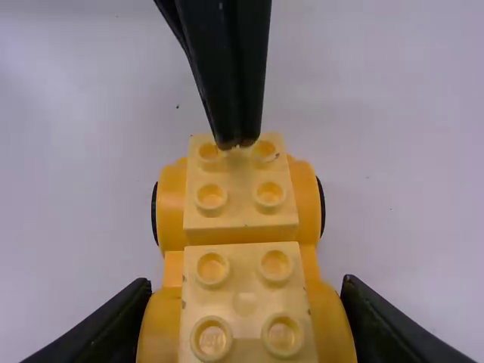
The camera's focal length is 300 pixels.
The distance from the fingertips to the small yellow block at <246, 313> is 26 millimeters.
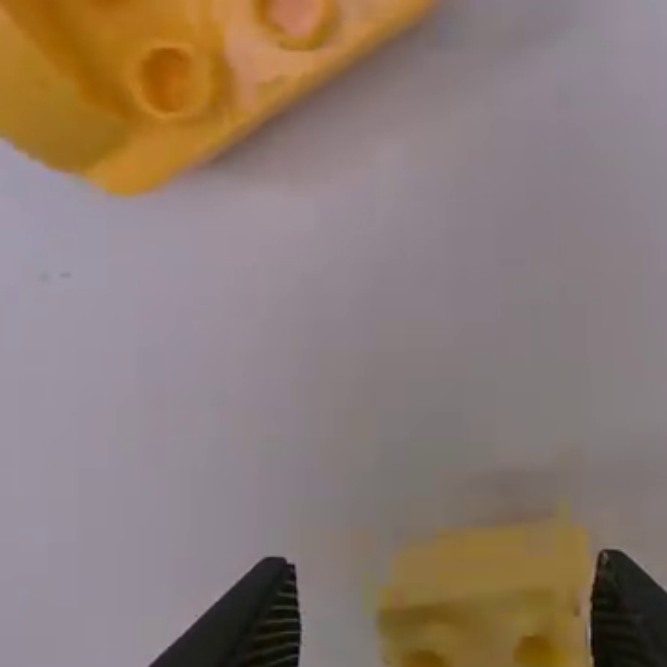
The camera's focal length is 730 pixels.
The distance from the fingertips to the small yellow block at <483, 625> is 14 millimeters.
